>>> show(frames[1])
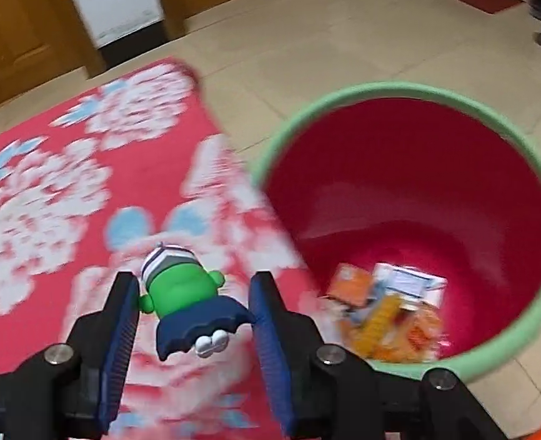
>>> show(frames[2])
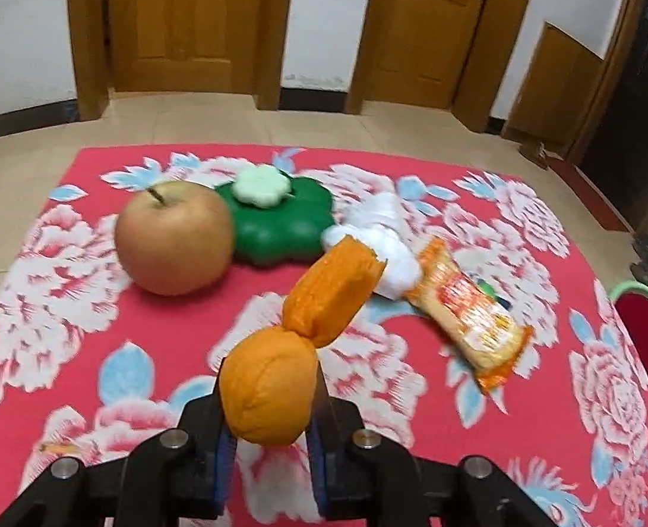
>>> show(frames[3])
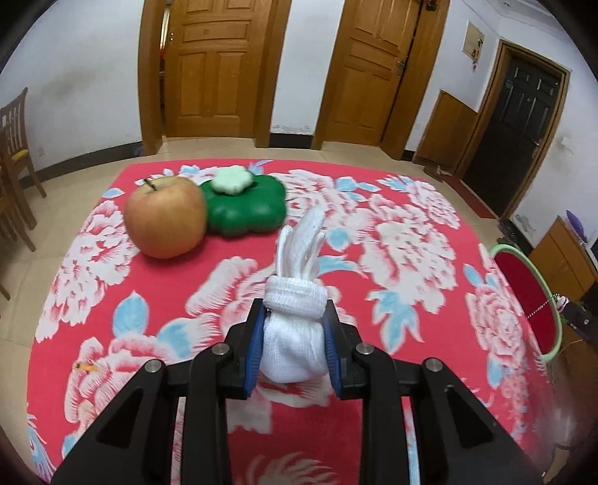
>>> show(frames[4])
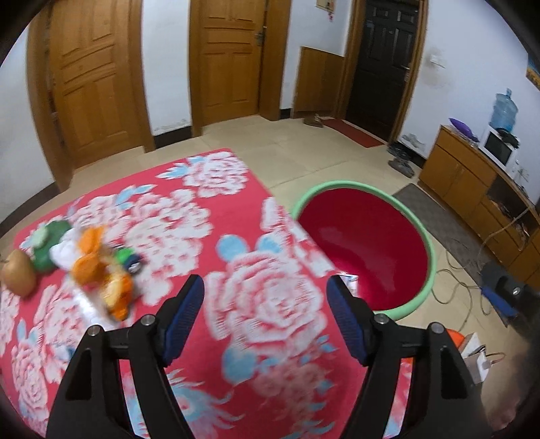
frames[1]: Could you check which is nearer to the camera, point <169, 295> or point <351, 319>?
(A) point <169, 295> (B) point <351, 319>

A

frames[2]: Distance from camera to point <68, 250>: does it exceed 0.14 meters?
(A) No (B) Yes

B

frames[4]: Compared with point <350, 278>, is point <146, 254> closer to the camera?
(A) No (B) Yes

B

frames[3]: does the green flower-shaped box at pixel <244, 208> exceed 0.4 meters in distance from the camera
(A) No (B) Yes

A

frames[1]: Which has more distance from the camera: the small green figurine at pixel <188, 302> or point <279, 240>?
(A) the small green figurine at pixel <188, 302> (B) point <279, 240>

B

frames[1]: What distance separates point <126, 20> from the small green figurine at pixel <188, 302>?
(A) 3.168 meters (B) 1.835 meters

B

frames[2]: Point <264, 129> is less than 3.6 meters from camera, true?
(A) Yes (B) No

A

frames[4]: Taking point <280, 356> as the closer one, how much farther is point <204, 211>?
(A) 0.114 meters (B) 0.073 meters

A

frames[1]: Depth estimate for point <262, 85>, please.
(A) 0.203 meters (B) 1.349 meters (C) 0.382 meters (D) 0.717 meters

B

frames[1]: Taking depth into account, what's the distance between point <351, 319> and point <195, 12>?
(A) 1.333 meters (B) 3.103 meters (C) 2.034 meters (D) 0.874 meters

C

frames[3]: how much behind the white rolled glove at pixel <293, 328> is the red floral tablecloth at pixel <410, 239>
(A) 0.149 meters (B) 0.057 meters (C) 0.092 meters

A

